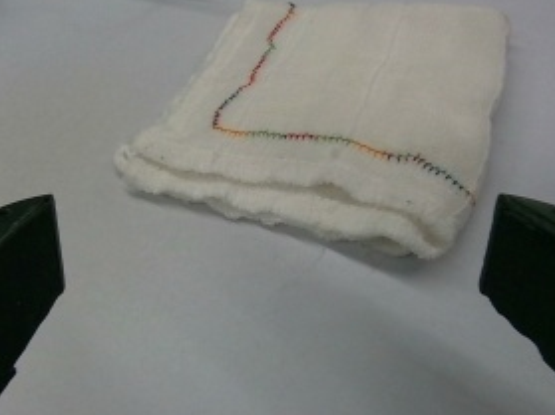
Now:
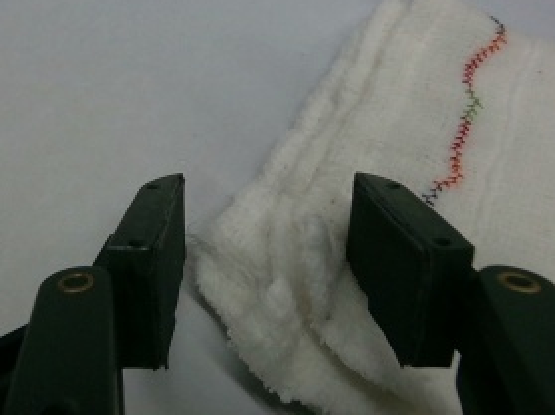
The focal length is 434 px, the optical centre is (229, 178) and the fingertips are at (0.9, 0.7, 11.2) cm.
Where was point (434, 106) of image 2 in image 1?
[247, 55]
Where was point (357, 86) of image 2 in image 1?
[209, 59]
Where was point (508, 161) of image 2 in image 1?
[281, 67]
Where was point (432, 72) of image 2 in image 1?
[250, 41]
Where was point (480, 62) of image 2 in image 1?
[279, 28]
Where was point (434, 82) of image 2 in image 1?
[250, 45]
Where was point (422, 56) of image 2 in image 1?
[246, 35]
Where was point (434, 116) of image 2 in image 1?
[246, 59]
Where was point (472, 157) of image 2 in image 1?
[262, 71]
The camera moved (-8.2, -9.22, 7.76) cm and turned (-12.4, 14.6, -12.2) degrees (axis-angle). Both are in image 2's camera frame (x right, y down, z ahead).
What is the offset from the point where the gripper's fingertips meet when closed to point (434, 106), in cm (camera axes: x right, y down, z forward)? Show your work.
Same point in image 1: (247, 55)
Lens distortion: small
Without the rotation = (247, 55) rotated by (12.4, -14.6, 12.2) degrees = (172, -62)
Parallax in x = 172 - 434 = -262 px
Pixels from centre = 172 - 229 = -57 px
Depth = (focal length * move right - pixels from centre * move ahead) / parallax = (434 * (-8.2) - (-57) * 7.76) / (-262) = (-3558.8 - (-442.32)) / (-262) = -3116.48 / (-262) = 11.9 cm
Right of the camera = (x - centre x) * depth / focal length = (434 - 229) * 11.9 / 434 = 5.6 cm
Down from the camera = (y - centre y) * depth / focal length = (106 - 178) * 11.9 / 434 = -2.0 cm
From the fingertips = (right, down, depth) - fingertips = (5.6, -2.0, 11.9) - (0.9, 0.7, 11.2) = (4.7, -2.7, 0.7) cm
If I closed now, would that point be between the fingertips? no
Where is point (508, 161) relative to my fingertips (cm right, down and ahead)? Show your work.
Same point in image 1: (281, 67)
Lens distortion: small
Without the rotation = (281, 67) rotated by (12.4, -14.6, 12.2) degrees = (205, -37)
Parallax in x = 205 - 508 = -303 px
Pixels from centre = 205 - 229 = -24 px
Depth = (focal length * move right - pixels from centre * move ahead) / parallax = (434 * (-8.2) - (-24) * 7.76) / (-303) = (-3558.8 - (-186.24)) / (-303) = -3372.56 / (-303) = 11.1 cm
Right of the camera = (x - centre x) * depth / focal length = (508 - 229) * 11.1 / 434 = 7.1 cm
Down from the camera = (y - centre y) * depth / focal length = (161 - 178) * 11.1 / 434 = -0.4 cm
From the fingertips = (right, down, depth) - fingertips = (7.1, -0.4, 11.1) - (0.9, 0.7, 11.2) = (6.2, -1.1, -0.1) cm
If I closed now, would that point be between the fingertips? no
